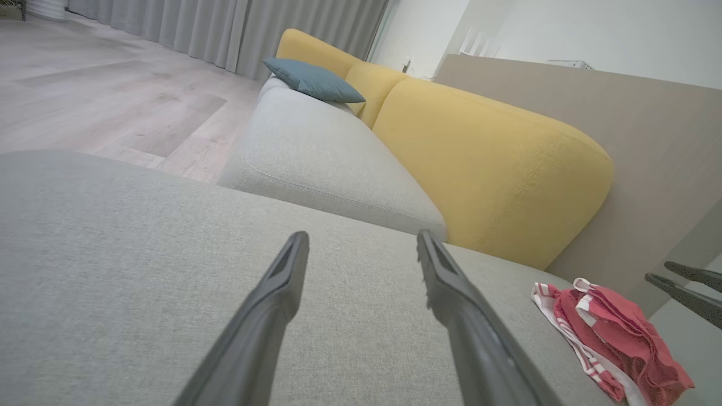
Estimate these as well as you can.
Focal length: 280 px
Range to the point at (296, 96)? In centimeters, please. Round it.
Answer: 126
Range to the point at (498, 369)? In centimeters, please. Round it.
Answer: 6
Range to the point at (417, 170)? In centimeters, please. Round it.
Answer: 103
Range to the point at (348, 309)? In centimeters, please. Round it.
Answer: 26
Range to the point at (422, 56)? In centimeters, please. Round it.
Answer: 200
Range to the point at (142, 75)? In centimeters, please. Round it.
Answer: 178
